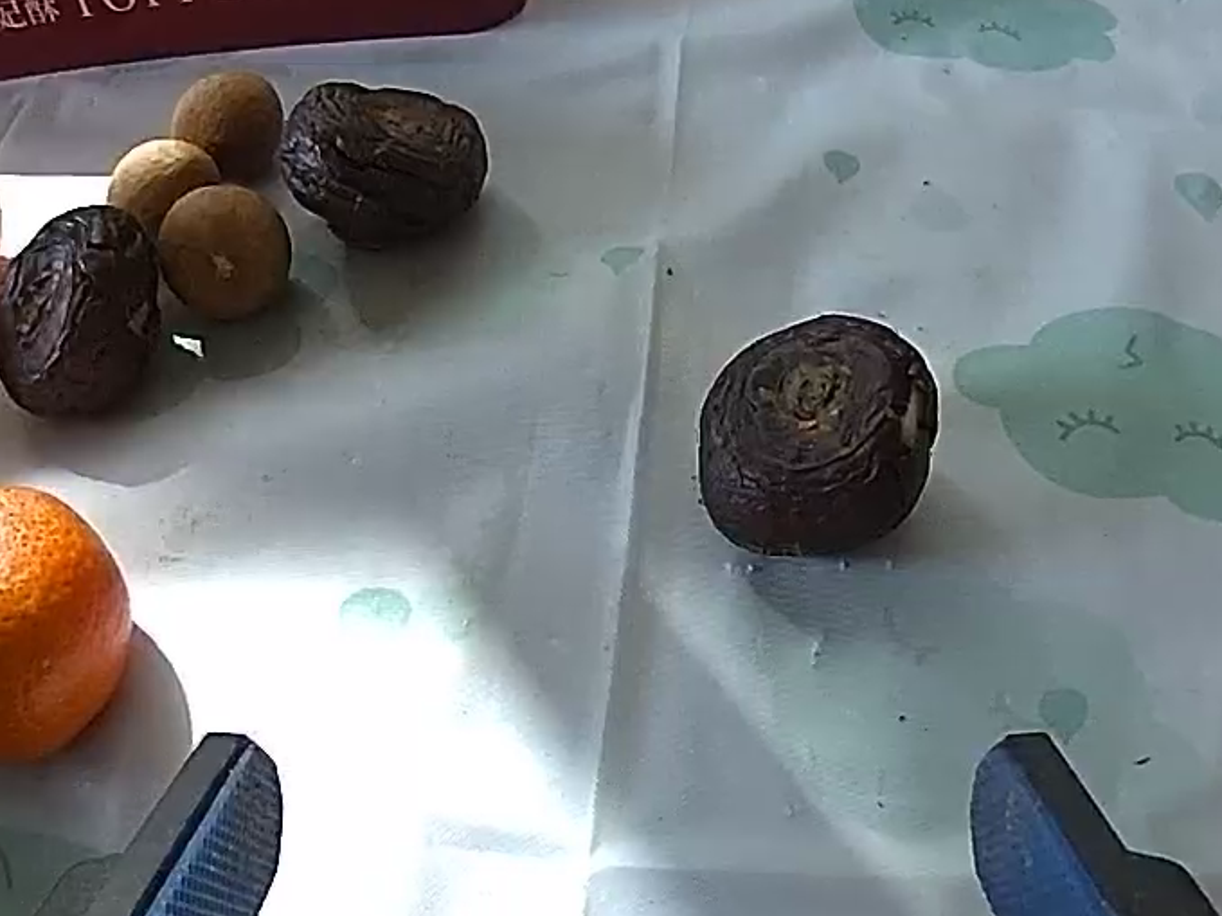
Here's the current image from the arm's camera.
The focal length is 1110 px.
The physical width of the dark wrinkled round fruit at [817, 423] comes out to 3.3 cm.
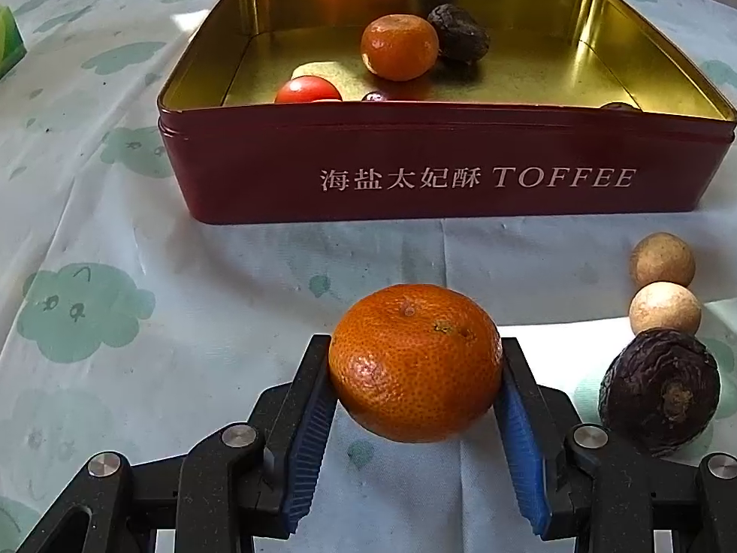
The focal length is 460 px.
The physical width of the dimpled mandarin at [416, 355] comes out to 3.9 cm.
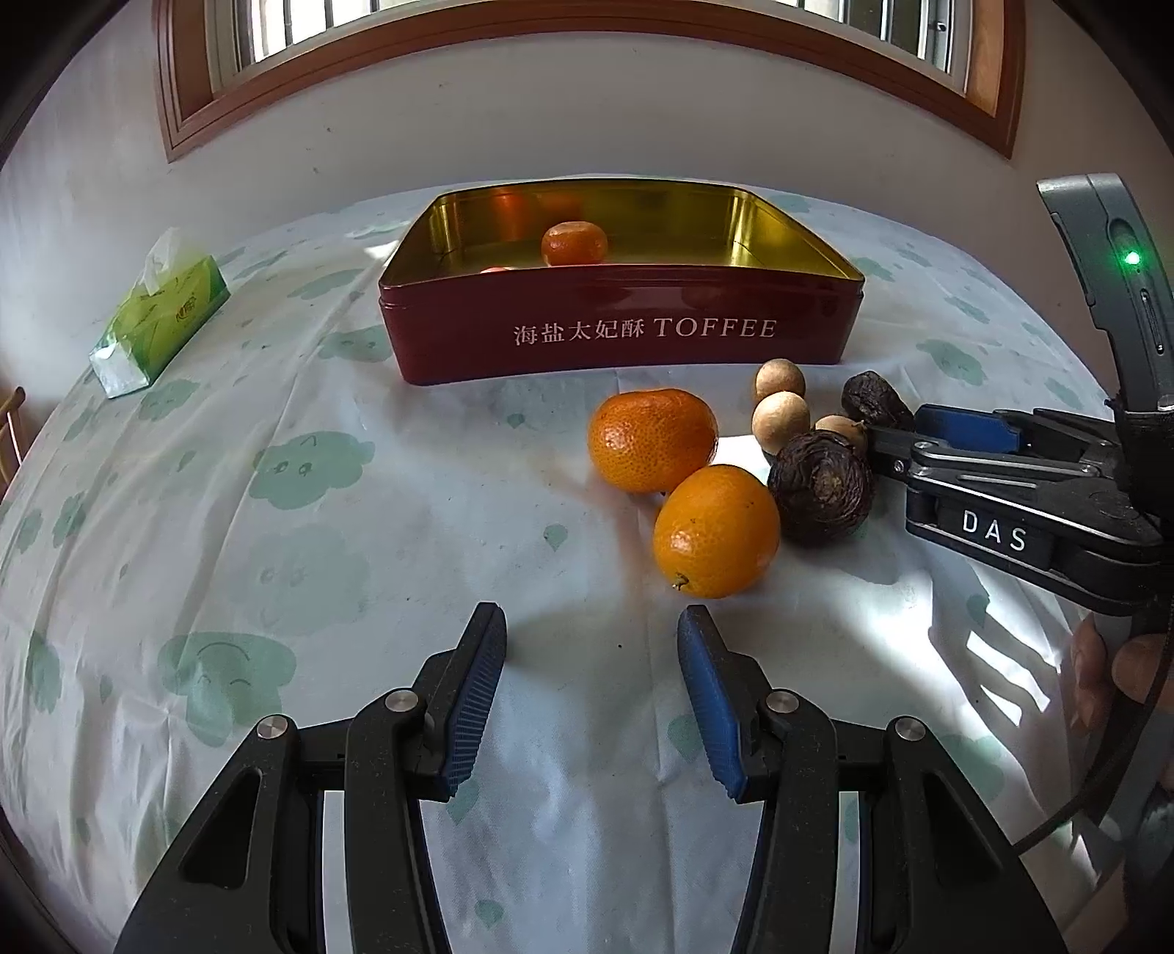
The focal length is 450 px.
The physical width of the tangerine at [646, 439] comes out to 4.1 cm.
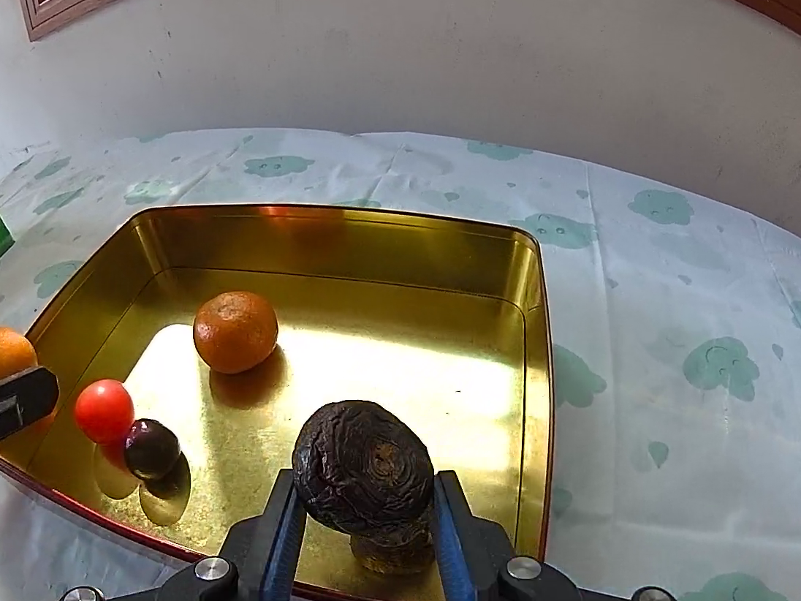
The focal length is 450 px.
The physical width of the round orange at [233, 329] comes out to 4.1 cm.
